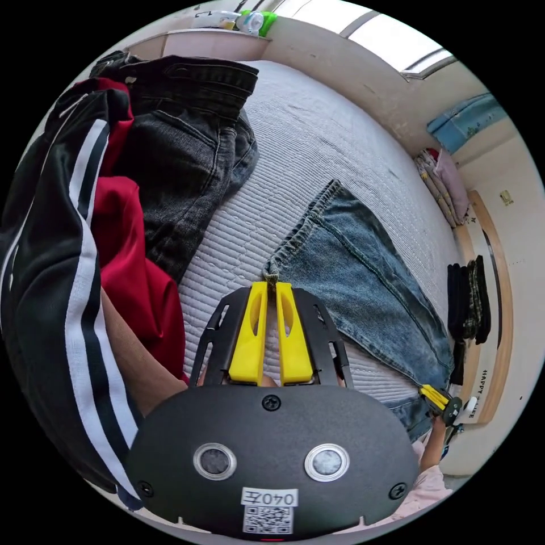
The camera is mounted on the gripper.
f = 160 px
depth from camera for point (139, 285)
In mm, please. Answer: 87 mm
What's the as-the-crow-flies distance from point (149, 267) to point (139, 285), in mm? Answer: 18 mm
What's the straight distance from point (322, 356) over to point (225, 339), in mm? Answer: 49 mm
